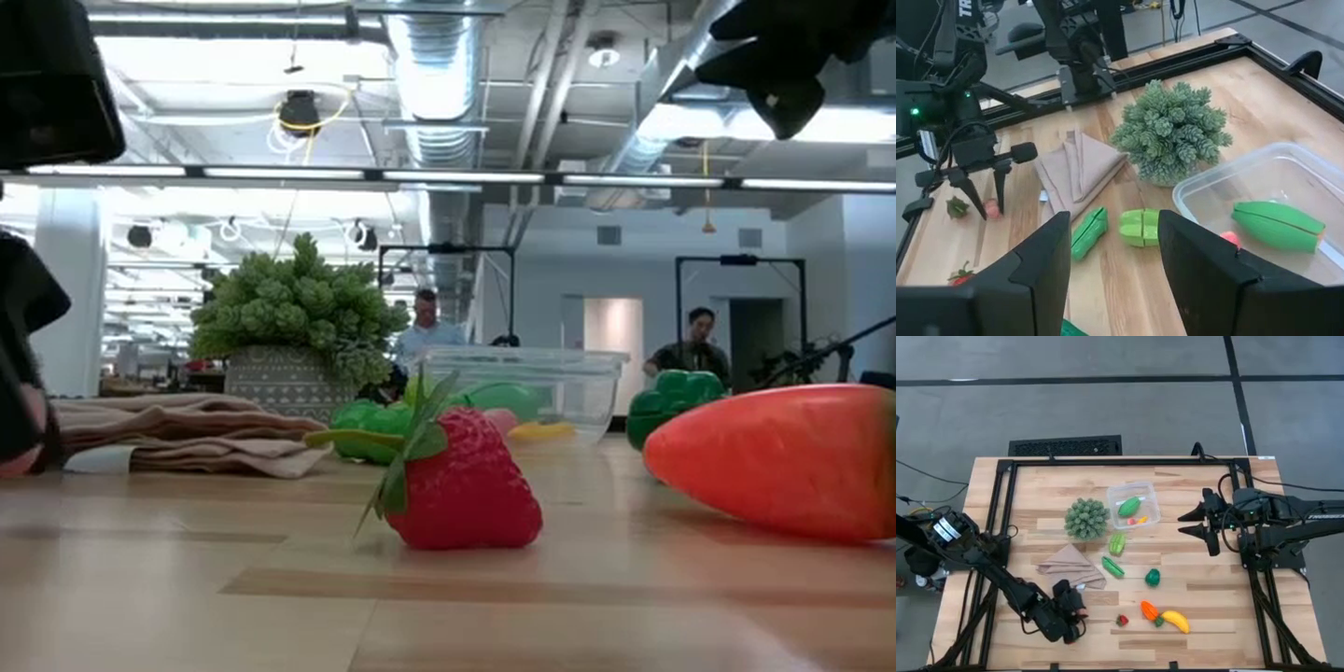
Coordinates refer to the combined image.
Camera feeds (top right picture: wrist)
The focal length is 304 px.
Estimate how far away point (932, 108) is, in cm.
43.2
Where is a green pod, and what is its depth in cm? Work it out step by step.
Position in the image: (1277, 224)
Edges: (1268, 245), (1284, 203)
Size in the image = √((1284 − 1268)² + (245 − 203)²) = 45 px
True size ≈ 4.8 cm
Depth = focal length × true size / size in the image = 304 × 4.8 / 45 = 32.4 cm
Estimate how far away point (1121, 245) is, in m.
0.404
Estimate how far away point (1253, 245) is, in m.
0.353
